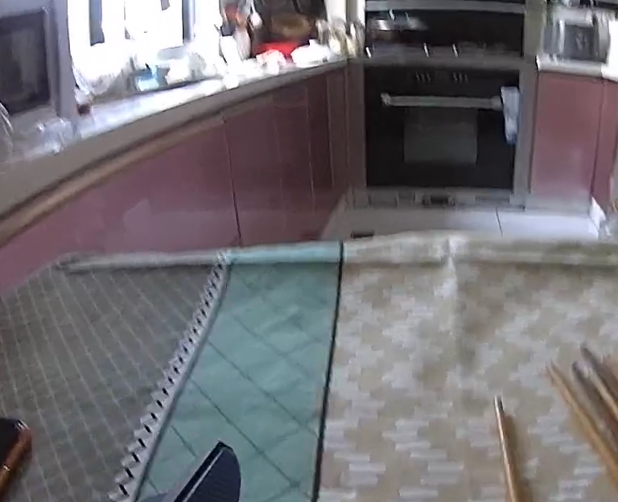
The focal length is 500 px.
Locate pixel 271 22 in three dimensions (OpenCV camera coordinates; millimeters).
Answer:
(-264, -1250, 2532)

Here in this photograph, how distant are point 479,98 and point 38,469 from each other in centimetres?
232.8

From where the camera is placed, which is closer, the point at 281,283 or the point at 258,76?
the point at 281,283

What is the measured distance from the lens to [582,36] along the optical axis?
80.67 inches

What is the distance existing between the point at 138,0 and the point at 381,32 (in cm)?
137.5

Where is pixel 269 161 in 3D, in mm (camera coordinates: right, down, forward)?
(-119, -254, 1404)

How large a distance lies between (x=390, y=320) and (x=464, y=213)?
2.203 meters

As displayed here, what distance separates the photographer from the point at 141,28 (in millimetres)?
1444

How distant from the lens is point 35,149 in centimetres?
54.2

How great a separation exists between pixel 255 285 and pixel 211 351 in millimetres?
70

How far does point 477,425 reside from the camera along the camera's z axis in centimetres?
21.4

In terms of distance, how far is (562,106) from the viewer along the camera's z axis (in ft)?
6.831

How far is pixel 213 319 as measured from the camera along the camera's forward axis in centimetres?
32.4

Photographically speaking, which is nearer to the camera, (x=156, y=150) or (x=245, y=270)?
(x=245, y=270)

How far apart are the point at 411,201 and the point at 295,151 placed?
1.019m

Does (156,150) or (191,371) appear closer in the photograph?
(191,371)

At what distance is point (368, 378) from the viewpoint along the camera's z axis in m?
0.257

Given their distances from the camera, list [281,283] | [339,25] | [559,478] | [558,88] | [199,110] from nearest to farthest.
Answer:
1. [559,478]
2. [281,283]
3. [199,110]
4. [558,88]
5. [339,25]

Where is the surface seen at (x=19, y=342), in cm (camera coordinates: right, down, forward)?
(-21.6, 5.7, 31.3)

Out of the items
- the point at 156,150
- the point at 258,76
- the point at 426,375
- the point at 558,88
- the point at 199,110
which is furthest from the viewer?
the point at 558,88

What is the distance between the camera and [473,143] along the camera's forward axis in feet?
7.504

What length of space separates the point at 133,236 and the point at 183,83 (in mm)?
1078

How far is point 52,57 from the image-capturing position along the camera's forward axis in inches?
27.82
